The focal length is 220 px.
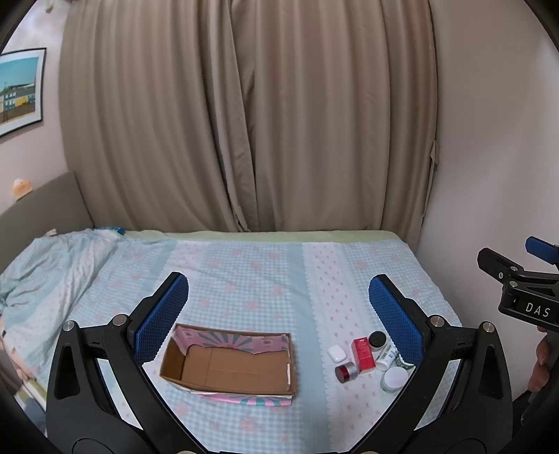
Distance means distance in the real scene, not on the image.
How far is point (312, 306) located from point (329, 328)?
0.10 metres

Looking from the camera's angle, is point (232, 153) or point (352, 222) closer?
point (232, 153)

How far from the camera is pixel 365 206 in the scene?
3.442 ft

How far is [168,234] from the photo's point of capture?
3.456 ft

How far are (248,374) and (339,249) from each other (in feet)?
2.13

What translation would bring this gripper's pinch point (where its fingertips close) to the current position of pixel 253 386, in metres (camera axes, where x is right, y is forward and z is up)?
(-0.069, 0.292, -0.407)

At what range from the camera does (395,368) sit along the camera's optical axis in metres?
0.40

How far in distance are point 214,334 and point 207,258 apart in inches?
17.41

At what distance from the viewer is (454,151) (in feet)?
2.33

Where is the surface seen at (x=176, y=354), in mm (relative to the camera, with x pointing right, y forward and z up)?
(-275, 437, -371)

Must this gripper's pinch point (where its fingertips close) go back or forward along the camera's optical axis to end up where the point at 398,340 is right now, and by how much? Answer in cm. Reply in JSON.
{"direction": "back", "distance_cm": 5.7}

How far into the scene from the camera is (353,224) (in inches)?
42.20

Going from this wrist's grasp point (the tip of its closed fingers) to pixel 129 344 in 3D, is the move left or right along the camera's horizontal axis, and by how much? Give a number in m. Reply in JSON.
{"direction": "left", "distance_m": 0.057}

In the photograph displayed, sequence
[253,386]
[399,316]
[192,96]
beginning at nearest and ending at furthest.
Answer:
[399,316]
[253,386]
[192,96]

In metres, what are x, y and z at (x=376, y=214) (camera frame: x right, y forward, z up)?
(0.511, 1.059, 0.007)

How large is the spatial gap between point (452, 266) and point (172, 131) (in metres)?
1.44

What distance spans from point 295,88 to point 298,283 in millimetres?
778

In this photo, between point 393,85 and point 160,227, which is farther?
point 160,227

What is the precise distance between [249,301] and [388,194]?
2.826 ft

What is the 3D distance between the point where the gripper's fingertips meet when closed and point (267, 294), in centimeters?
64.4

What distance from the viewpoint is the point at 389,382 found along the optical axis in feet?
1.20

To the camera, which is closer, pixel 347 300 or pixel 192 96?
pixel 347 300

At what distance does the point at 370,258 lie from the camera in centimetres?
86.7

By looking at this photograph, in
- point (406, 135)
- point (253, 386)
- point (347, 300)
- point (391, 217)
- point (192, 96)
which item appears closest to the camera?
point (253, 386)

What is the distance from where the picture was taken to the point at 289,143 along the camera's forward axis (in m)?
0.92

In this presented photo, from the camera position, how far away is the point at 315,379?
0.44 meters

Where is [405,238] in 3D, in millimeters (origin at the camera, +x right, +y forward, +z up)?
(715, 1072, -130)
